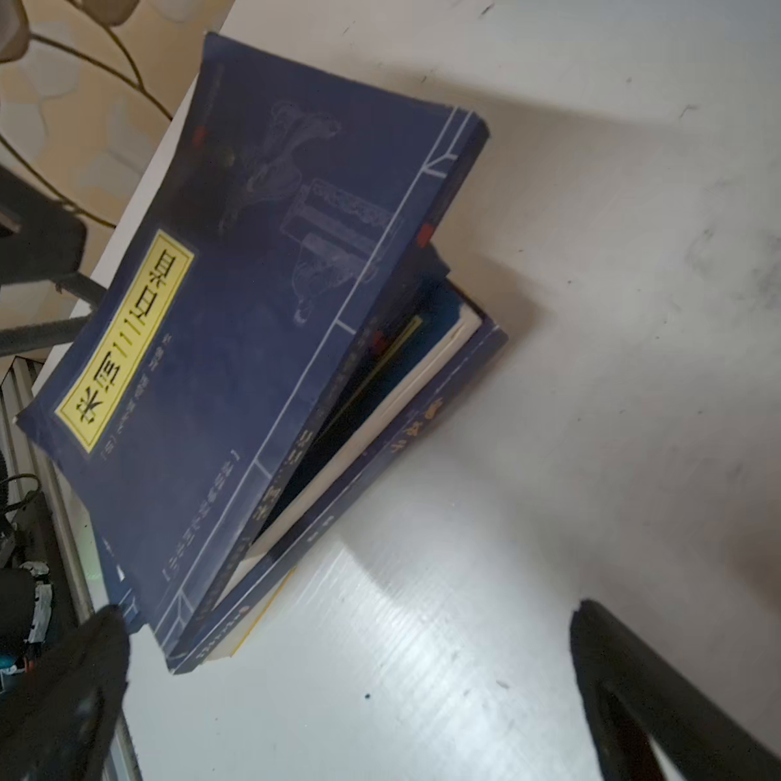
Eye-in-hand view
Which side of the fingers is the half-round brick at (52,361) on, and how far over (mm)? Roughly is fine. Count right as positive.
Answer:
half-round brick not found
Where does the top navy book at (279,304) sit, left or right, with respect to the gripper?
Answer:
left
